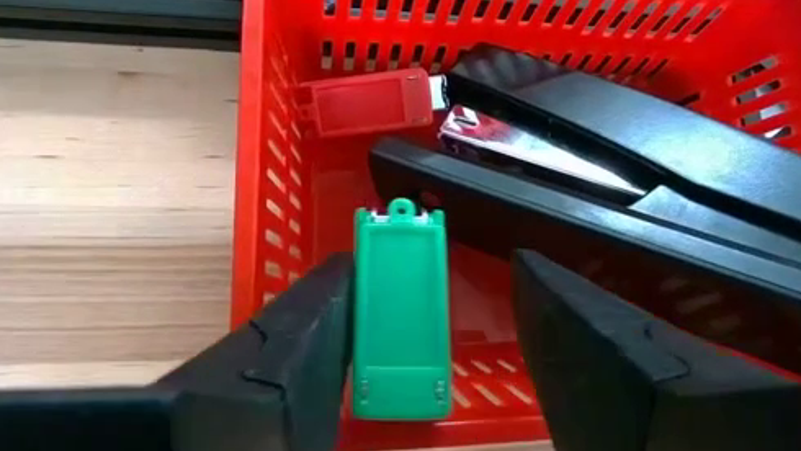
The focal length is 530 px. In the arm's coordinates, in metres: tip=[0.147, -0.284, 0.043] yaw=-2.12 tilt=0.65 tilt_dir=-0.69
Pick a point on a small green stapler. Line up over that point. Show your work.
Small green stapler: at (401, 306)
Spot straight below the gripper: (442, 273)
Error right in the image ~ -0.010 m
Error up in the image ~ -0.007 m
Image right, in the arm's axes = (cos(yaw), sin(yaw)) = (cos(-2.12), sin(-2.12)) = (-0.522, -0.853)
Image up, in the arm's axes = (-sin(yaw), cos(yaw)) = (0.853, -0.522)
Move = error right * image right + error up * image up = -0.010 * (-0.522, -0.853) + (-0.007) * (0.853, -0.522) = (-0.001, 0.012) m
Goal = tip + move = (0.147, -0.284) + (-0.001, 0.012) = (0.146, -0.272) m
Distance to move = sqrt((-0.001)**2 + 0.012**2) = 0.012 m
Already lined up (within 0.02 m)? 0.012 < 0.02, so yes
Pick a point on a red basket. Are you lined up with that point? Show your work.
Red basket: at (285, 131)
Spot straight below the gripper: (442, 273)
Error right in the image ~ -0.035 m
Error up in the image ~ 0.037 m
Image right, in the arm's axes = (cos(yaw), sin(yaw)) = (cos(-2.12), sin(-2.12)) = (-0.522, -0.853)
Image up, in the arm's axes = (-sin(yaw), cos(yaw)) = (0.853, -0.522)
Move = error right * image right + error up * image up = -0.035 * (-0.522, -0.853) + 0.037 * (0.853, -0.522) = (0.050, 0.011) m
Goal = tip + move = (0.147, -0.284) + (0.050, 0.011) = (0.197, -0.273) m
Distance to move = sqrt(0.050**2 + 0.011**2) = 0.051 m
Lined up (within 0.02 m)? 0.051 >= 0.02, so no
